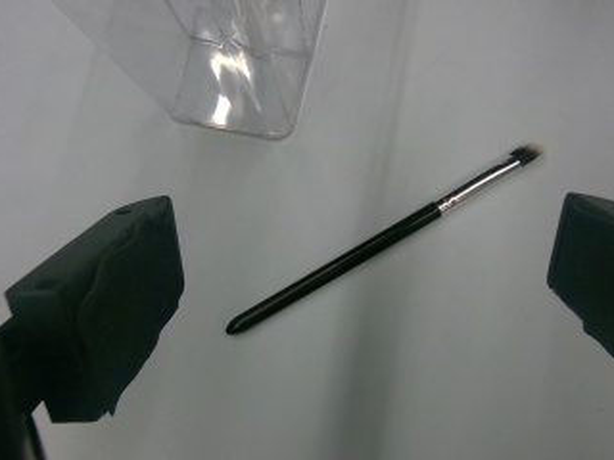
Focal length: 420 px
From the camera, how far is the spot at pixel (421, 307)? Use a full sentence.
From the lens, the spot at pixel (421, 307) is about 6.9 inches away.

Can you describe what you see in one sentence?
A thin brush with a black handle and a silver metal collar lies on a pale surface between my dark gripper fingers, with a clear container at the top of the view.

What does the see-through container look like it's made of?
Clear plastic

Estimate depth: the brush located at (380, 240). Use a full sentence.
The brush located at (380, 240) lies at roughly 7.0 inches from the camera.

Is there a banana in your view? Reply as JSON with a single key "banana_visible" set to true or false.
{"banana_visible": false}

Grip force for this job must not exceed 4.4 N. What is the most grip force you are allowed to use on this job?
4.4 N

